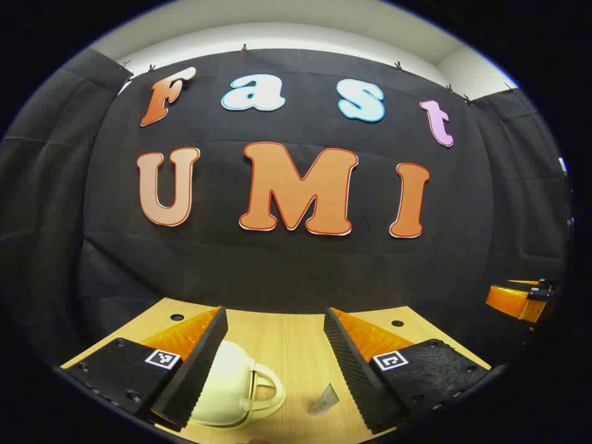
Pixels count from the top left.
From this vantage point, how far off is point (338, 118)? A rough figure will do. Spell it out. fifty-nine centimetres
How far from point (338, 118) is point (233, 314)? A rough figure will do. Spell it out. ninety-seven centimetres
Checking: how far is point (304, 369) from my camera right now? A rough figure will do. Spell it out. forty-three centimetres
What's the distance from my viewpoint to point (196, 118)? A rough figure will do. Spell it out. fifty-five centimetres
